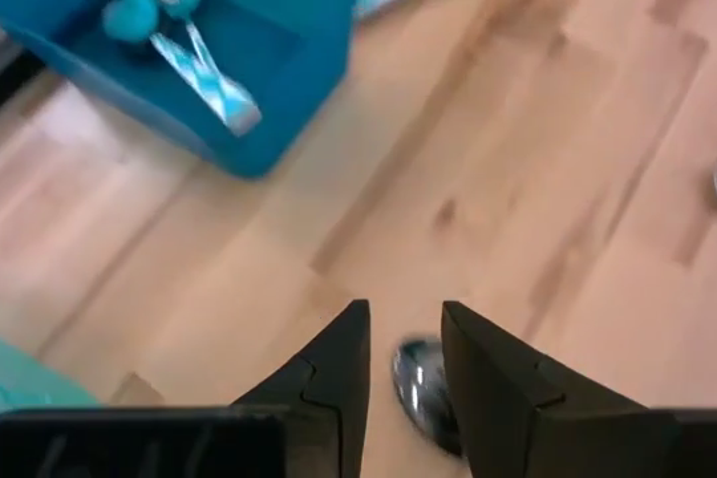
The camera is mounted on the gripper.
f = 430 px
The gripper-frame vertical offset from the gripper line to the spoon @ column 418, row 357 comes out to 7.3cm down.
The in-plane displacement between the gripper axis and the blue bin @ column 276, row 40 amounts to 7.1cm to the left and 8.5cm up.
The lateral correction needed for the spoon @ column 418, row 357 is to the right.
The spoon @ column 418, row 357 lies ahead of the gripper tips, along the gripper axis, by 8.7cm.
The fingertips would draw even with the blue bin @ column 276, row 40 after a forward move of 21.4cm.
